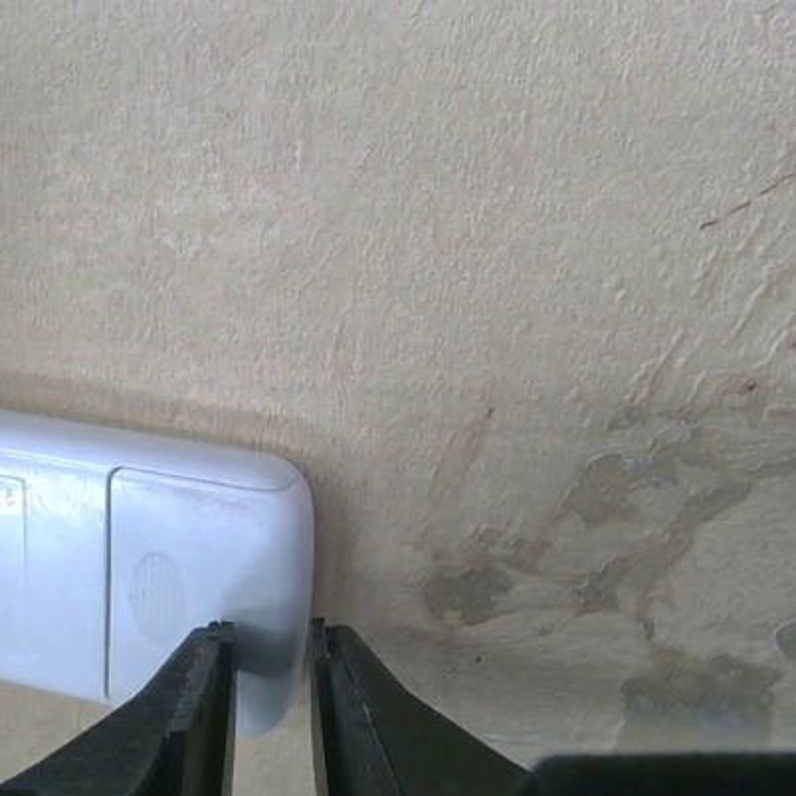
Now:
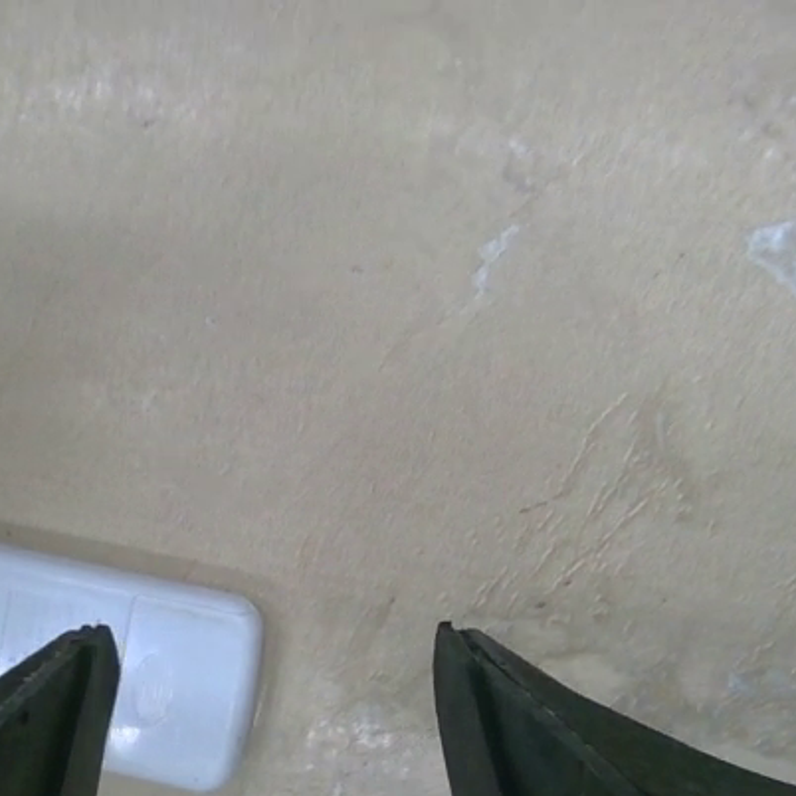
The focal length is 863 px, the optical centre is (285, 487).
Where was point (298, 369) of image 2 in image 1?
[279, 48]
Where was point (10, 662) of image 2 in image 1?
out of view
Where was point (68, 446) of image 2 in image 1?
out of view
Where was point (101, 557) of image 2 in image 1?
[55, 407]
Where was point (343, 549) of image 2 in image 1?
[399, 341]
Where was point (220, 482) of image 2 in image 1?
[194, 265]
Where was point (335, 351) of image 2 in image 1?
out of view
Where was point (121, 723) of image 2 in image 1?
[110, 641]
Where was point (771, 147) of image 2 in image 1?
out of view
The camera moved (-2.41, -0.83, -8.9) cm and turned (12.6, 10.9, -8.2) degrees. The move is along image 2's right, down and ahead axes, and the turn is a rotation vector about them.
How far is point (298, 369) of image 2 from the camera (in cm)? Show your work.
Match in image 1: (279, 48)
Lens distortion: small
With the camera's turn undone = (279, 48) rotated by (-12.6, -10.9, 8.2) degrees = (166, 254)
Shift in x = 166 - 298 = -132 px
Pixels from centre = 166 - 285 = -119 px
Depth = (focal length * move right - pixels from centre * move ahead) / shift = (863 * (-2.41) - (-119) * (-8.9)) / (-132) = (-2079.83 - 1059.1) / (-132) = -3138.93 / (-132) = 23.8 cm
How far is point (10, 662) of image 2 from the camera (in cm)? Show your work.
Match in image 1: out of view, so can't triangulate
Estimated depth: about 23.4 cm
